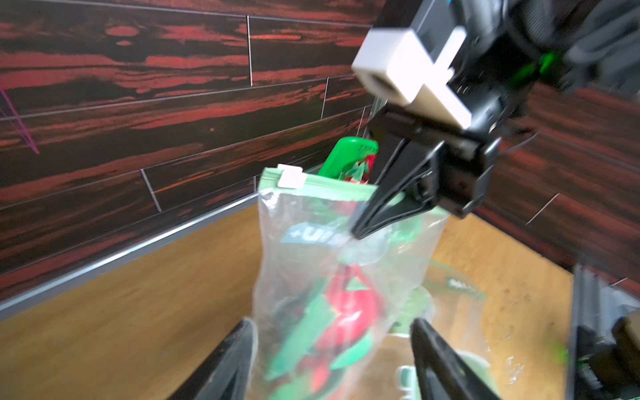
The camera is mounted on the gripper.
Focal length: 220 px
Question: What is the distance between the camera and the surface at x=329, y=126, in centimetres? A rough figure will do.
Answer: 72 cm

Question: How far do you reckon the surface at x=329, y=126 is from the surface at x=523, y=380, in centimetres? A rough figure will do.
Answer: 70 cm

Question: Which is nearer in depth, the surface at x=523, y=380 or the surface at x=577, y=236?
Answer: The surface at x=523, y=380

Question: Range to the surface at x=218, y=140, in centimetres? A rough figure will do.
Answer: 47 cm

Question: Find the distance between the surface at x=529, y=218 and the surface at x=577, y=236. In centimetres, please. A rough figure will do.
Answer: 10 cm

